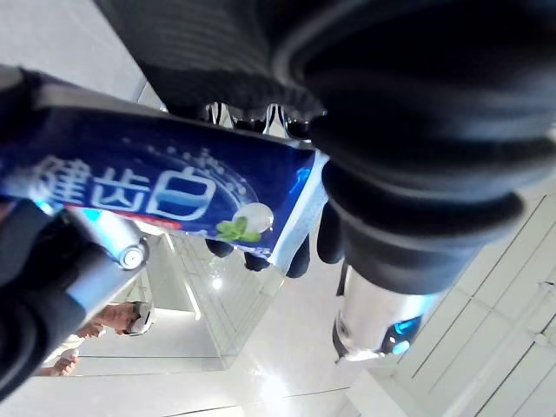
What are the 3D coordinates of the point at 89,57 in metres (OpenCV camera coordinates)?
(-0.316, -0.259, 0.423)

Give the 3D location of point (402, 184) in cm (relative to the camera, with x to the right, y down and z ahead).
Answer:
(2.7, -0.8, 6.0)

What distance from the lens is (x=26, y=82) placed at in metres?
0.07

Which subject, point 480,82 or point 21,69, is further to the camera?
point 21,69

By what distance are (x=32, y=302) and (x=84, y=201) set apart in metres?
0.07

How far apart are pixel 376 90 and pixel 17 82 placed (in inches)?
3.51

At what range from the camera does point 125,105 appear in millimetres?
77

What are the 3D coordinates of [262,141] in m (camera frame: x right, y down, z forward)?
(-0.007, -0.024, 0.084)

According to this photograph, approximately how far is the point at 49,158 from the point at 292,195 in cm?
7.6

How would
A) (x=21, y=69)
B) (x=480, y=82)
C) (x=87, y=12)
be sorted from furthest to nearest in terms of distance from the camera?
(x=87, y=12)
(x=21, y=69)
(x=480, y=82)

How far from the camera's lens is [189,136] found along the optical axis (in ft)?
0.26

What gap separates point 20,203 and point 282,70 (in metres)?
0.08

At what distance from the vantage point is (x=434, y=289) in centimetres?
7.7

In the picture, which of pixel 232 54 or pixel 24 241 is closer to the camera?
pixel 232 54

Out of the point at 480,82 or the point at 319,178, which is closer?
the point at 480,82

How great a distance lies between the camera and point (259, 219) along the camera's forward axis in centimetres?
9.6

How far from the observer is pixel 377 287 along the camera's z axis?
0.262 ft

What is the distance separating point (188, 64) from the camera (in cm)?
6.0

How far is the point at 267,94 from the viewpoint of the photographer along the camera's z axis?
0.213 feet

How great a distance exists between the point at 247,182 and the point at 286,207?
0.099 feet

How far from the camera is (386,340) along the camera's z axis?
9.7 cm

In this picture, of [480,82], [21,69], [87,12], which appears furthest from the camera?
[87,12]

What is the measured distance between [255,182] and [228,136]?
0.055ft
